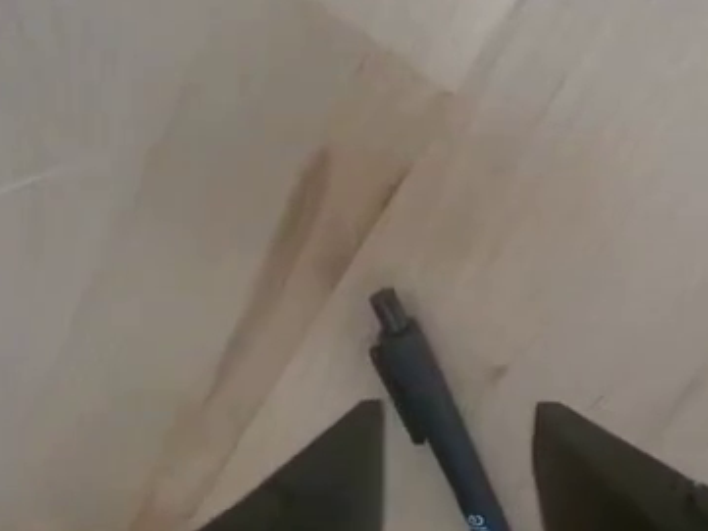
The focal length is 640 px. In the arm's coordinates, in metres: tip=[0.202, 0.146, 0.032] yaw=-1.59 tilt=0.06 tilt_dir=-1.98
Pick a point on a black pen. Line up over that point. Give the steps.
Black pen: pixel (457, 469)
Where the gripper would land: (430, 355)
Offset right in the image ~ 0.008 m
Offset up in the image ~ -0.033 m
Image right, in the arm's axes = (cos(yaw), sin(yaw)) = (cos(-1.59), sin(-1.59)) = (-0.019, -1.000)
Image up, in the arm's axes = (-sin(yaw), cos(yaw)) = (1.000, -0.019)
Move = offset right * image right + offset up * image up = 0.008 * (-0.019, -1.000) + (-0.033) * (1.000, -0.019) = (-0.033, -0.007) m
Target = tip + move = (0.202, 0.146) + (-0.033, -0.007) = (0.169, 0.139) m
Length of the move = sqrt((-0.033)**2 + (-0.007)**2) = 0.034 m
Lined up before the move (within 0.02 m)? 0.034 >= 0.02, so no
